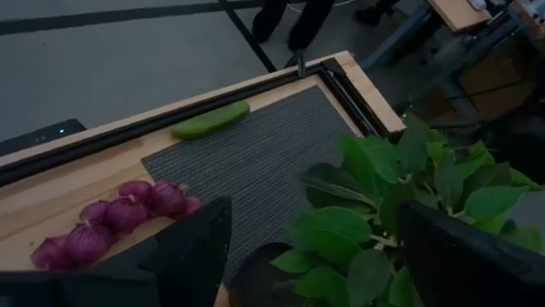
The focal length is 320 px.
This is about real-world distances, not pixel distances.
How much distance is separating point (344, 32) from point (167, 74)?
1.676 metres

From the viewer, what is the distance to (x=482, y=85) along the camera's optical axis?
211.5cm

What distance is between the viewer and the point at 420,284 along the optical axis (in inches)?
3.46

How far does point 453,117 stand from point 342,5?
4.713 ft

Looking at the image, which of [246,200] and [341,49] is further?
[341,49]

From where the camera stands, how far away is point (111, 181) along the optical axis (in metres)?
0.494

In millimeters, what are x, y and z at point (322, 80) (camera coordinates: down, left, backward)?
(-197, -135, -855)

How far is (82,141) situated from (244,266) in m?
0.309

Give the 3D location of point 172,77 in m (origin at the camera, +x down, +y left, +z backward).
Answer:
(-0.403, 0.525, -1.717)

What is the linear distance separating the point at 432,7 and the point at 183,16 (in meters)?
1.566

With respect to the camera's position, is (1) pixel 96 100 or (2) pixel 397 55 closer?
(1) pixel 96 100

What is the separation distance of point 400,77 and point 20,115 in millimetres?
2669

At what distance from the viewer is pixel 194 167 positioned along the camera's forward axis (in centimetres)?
56.4

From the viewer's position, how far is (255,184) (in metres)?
0.604

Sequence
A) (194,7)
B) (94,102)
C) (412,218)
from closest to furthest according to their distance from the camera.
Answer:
(412,218), (94,102), (194,7)

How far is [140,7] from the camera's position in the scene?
72.58 inches

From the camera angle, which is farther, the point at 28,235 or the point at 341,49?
the point at 341,49

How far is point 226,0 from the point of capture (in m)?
2.217

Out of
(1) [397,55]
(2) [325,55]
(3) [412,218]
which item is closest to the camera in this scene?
(3) [412,218]

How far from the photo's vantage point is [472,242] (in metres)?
0.069

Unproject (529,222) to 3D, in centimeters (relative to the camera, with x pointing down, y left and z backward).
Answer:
(61.2, -227.3, -265.6)

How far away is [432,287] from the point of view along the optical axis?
82mm

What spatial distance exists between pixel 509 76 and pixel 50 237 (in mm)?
2461
